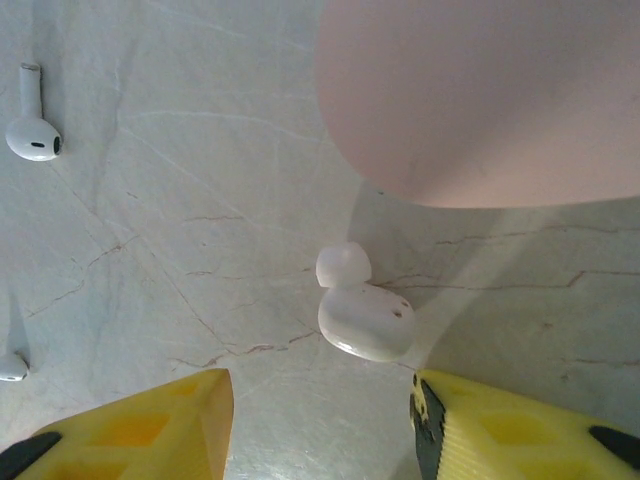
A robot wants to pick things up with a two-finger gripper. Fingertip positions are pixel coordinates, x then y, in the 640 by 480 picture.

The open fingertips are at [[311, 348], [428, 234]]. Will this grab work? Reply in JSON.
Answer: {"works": true}

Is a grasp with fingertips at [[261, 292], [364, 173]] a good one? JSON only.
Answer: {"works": false, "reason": "slips"}

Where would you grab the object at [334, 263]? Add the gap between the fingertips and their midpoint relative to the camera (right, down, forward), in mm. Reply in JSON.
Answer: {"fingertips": [[319, 347], [412, 240]], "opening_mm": 39, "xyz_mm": [10, 13, 90]}

